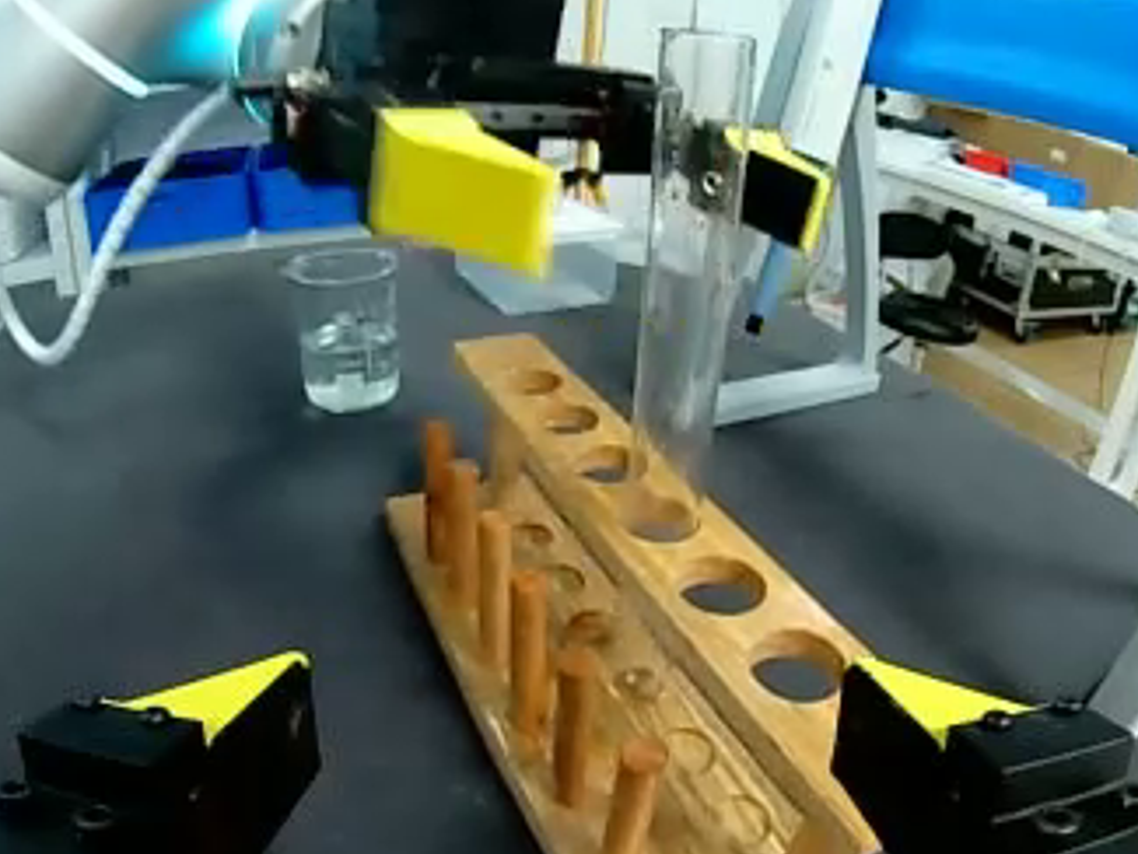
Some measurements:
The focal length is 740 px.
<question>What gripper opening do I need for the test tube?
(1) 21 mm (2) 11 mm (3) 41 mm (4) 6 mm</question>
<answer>(1)</answer>
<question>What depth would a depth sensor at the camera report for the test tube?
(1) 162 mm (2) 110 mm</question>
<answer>(1)</answer>
